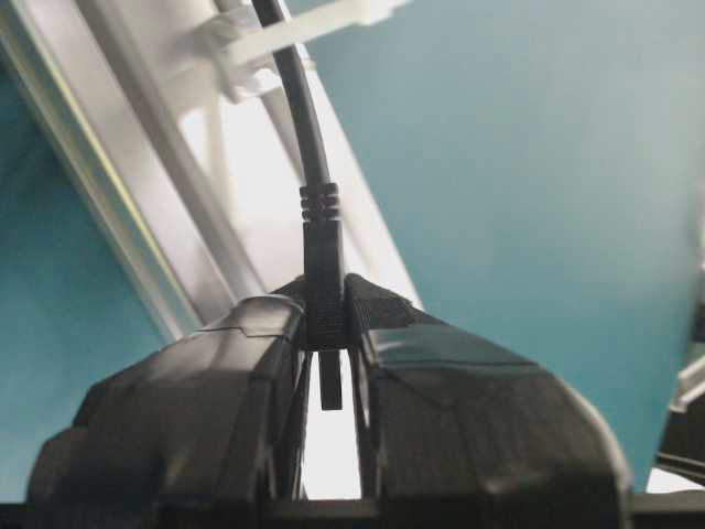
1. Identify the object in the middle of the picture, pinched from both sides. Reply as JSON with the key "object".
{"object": "cable connector"}
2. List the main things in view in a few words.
black cable with connector, dark gripper fingers, pale rails, white strap, teal surface
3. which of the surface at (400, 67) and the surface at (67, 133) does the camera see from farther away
The surface at (400, 67)
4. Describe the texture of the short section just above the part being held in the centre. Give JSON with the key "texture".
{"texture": "segmented ridges"}
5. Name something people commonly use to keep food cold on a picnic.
a cooler with ice packs
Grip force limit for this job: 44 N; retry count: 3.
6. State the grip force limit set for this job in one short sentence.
The grip force limit is 44 N.
